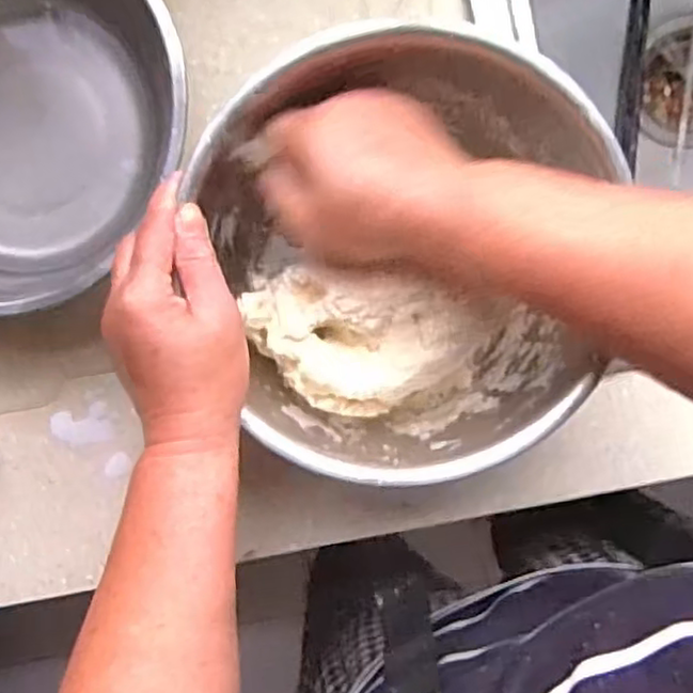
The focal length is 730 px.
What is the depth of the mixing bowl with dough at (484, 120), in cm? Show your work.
Endpoints: (405, 21), (405, 487)
Actual size ≈ 26.6 cm
Size in the image = 487 - 21 = 466 px
Depth = focal length × actual size / size in the image = 730 × 26.6 / 466 = 41.7 cm
